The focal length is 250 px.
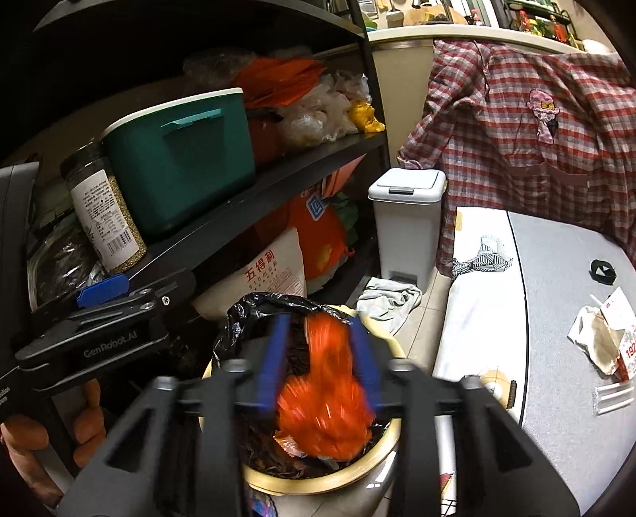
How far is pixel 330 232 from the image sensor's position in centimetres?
63.6

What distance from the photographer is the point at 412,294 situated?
70.5 centimetres

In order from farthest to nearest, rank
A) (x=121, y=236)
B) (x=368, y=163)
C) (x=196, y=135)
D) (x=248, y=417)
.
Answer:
(x=368, y=163)
(x=196, y=135)
(x=121, y=236)
(x=248, y=417)

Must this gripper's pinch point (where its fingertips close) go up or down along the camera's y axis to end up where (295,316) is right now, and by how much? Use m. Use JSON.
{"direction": "down", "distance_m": 0.034}

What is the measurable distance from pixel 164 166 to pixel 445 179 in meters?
0.688

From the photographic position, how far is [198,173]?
281mm

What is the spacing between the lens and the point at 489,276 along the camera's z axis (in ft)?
1.024

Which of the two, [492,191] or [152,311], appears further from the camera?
[492,191]

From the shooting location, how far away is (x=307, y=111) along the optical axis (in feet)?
1.671

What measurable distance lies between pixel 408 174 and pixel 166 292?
690mm

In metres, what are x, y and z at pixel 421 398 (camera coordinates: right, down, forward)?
(0.032, 0.042, 0.062)

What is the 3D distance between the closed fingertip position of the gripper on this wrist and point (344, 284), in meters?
0.579

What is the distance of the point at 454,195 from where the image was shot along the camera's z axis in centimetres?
64.9

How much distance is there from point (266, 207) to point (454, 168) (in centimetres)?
59.2

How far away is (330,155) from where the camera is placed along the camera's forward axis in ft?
1.550

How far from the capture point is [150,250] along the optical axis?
0.247m

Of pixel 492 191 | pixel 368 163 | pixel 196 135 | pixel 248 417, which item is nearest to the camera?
pixel 248 417

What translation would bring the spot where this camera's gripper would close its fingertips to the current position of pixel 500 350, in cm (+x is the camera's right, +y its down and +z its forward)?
(21.3, 6.9, 8.4)

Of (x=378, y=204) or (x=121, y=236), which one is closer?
(x=121, y=236)

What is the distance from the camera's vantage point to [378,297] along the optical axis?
73.2 cm

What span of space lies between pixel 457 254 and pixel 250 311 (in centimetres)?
36.8

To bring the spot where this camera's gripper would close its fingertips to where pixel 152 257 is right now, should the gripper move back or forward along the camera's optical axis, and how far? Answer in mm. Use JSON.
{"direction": "forward", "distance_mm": 100}

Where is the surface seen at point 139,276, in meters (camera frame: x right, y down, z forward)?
(-0.188, 0.016, 0.208)

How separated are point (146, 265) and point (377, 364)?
24.7 centimetres

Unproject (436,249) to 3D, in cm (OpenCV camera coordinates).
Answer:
(37.3, -3.5, 70.7)

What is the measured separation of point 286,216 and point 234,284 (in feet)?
0.656

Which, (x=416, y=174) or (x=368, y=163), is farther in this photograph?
(x=368, y=163)
